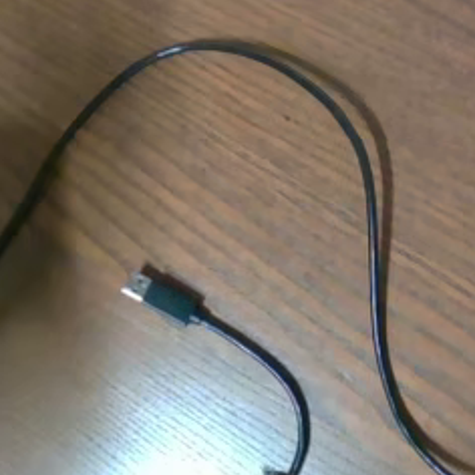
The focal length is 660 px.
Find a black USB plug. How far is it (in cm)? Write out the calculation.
Location: (153, 288)
Endpoints: (131, 277), (198, 314)
Apparent size = √((198 − 131)² + (314 − 277)²) = 77 px
Physical size ≈ 4.3 cm
Distance from the camera = focal length × physical size ÷ apparent size = 660 × 4.3 ÷ 77 = 36.9 cm
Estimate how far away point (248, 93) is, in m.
0.336
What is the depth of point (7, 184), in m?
0.383
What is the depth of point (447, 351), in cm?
30.5
